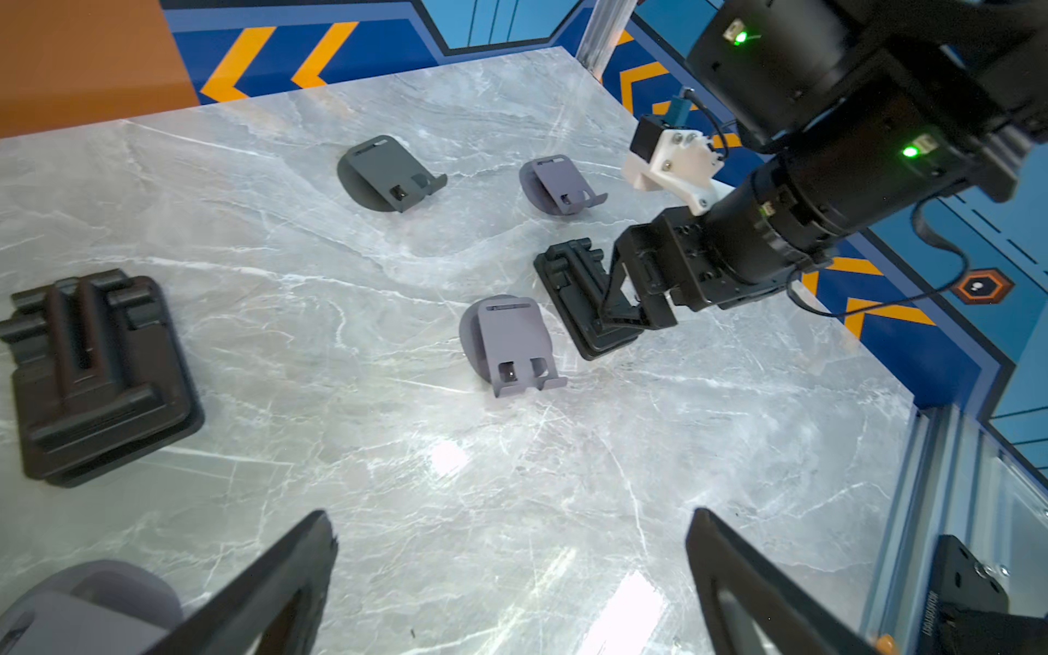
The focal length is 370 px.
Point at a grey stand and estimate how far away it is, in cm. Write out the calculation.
Pixel: (504, 335)
Endpoints: (489, 298), (524, 389)
Apparent size = √((524 - 489)² + (389 - 298)²) = 97 px
Real size ≈ 7.9 cm
Distance from the camera = focal length · real size / apparent size = 370 · 7.9 / 97 = 30.1 cm
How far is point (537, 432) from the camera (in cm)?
29.6
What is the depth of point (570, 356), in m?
0.339
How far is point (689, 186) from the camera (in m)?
0.264
